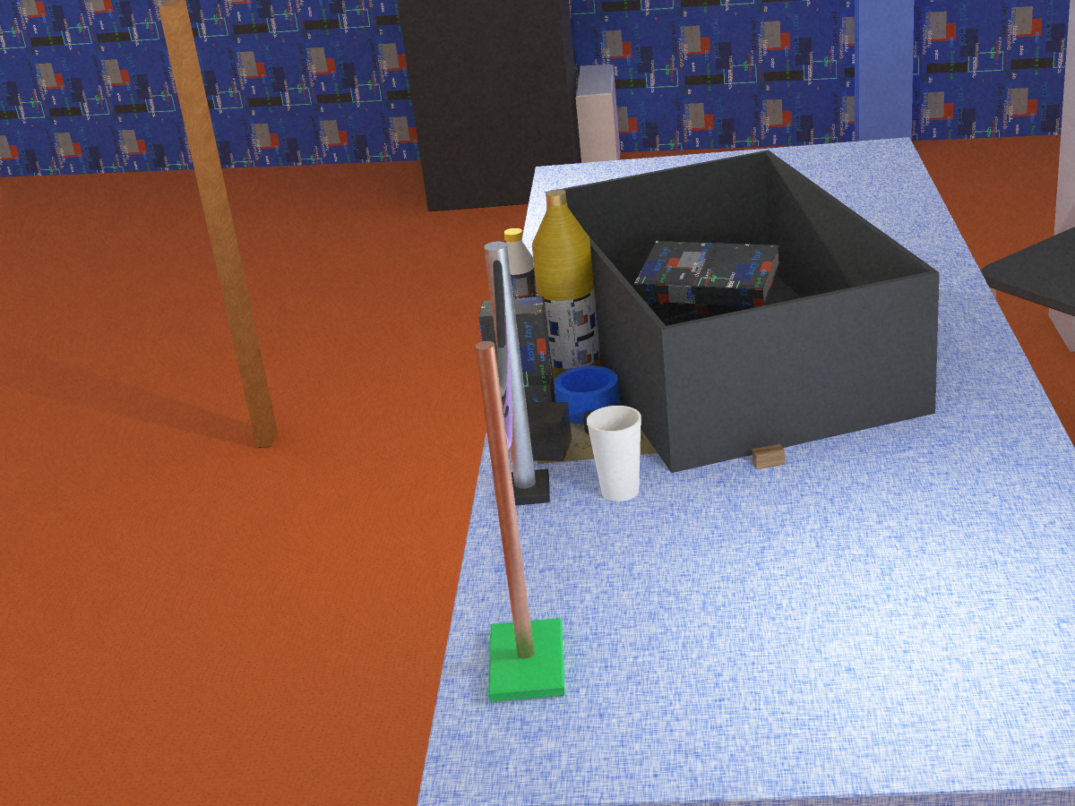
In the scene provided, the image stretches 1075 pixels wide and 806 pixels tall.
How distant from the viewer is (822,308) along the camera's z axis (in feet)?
6.41

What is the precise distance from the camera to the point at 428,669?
2.77 meters

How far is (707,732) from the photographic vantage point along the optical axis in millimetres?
1535

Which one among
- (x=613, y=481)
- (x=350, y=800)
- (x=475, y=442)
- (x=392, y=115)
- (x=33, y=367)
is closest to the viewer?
(x=613, y=481)

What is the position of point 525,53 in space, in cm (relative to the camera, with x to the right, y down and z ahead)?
(-3.9, -114.2, 472.9)

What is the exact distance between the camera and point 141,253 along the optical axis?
4939 mm

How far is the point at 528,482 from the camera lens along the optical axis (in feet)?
6.50

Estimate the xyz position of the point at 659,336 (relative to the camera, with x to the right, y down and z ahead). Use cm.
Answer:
(16.2, -8.9, 192.2)

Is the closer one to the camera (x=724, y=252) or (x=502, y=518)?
(x=502, y=518)

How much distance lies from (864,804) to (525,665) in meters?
0.41

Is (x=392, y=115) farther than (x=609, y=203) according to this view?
Yes

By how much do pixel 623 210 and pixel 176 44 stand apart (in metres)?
1.24

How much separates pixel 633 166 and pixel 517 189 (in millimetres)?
1822

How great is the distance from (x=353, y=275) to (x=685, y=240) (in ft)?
7.27

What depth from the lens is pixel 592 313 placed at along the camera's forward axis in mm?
2216

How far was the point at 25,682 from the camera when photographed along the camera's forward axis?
9.386 feet

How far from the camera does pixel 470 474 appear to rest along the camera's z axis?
3.40 metres

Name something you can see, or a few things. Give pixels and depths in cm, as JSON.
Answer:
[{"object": "block", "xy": [768, 457], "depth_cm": 198.8}, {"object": "cube", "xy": [549, 430], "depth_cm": 204.8}]
